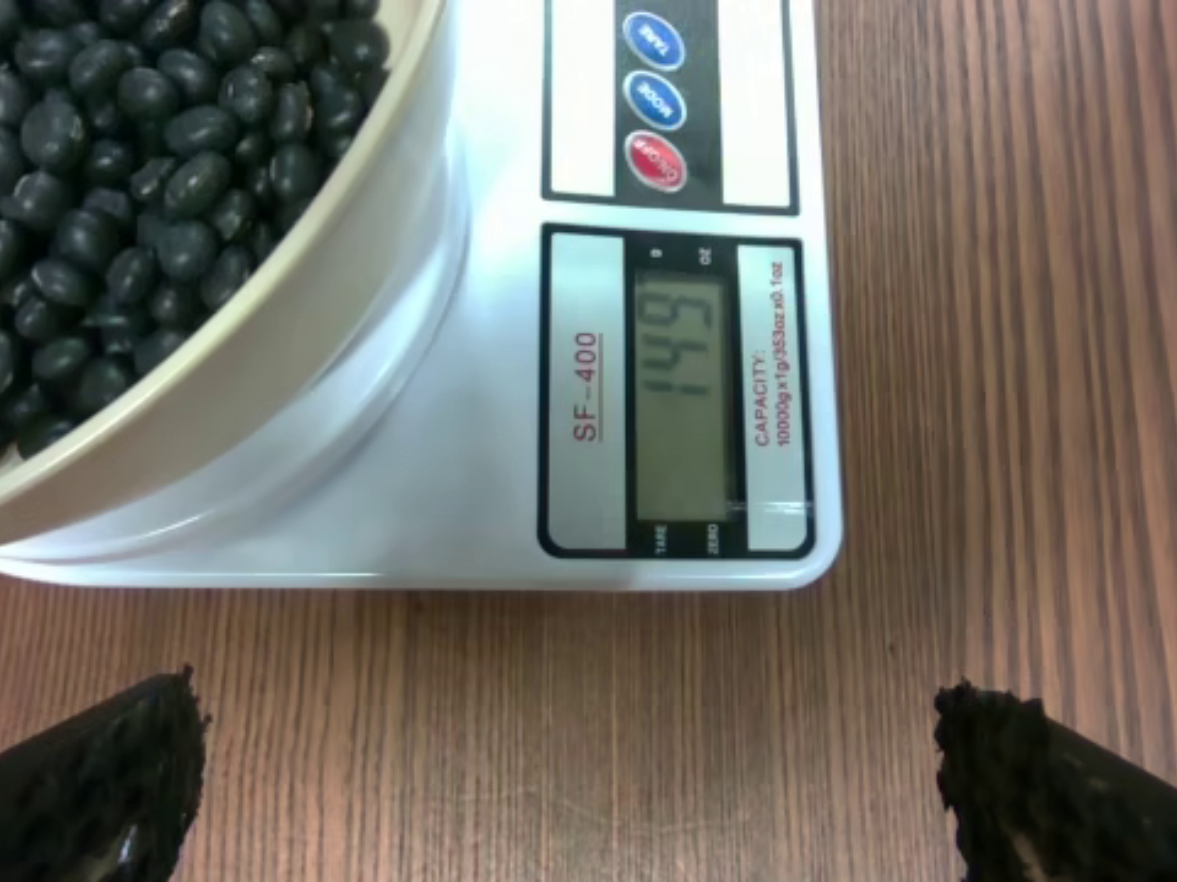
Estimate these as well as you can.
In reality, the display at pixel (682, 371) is 2.0 cm wide.
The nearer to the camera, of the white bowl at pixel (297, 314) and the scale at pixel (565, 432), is the white bowl.
